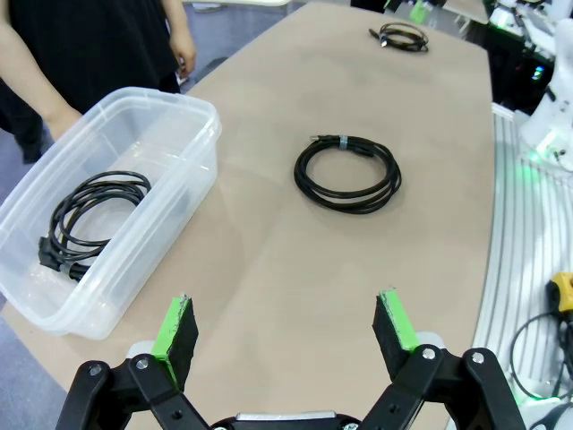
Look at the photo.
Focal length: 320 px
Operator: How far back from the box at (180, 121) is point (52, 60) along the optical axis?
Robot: ~68 millimetres
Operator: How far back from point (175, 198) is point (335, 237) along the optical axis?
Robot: ~55 millimetres
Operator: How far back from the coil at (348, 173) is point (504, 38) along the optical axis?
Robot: ~823 millimetres
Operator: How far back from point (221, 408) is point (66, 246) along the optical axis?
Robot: ~65 millimetres
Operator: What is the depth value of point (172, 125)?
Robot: ~436 millimetres
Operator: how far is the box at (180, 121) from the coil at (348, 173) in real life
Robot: ~255 millimetres
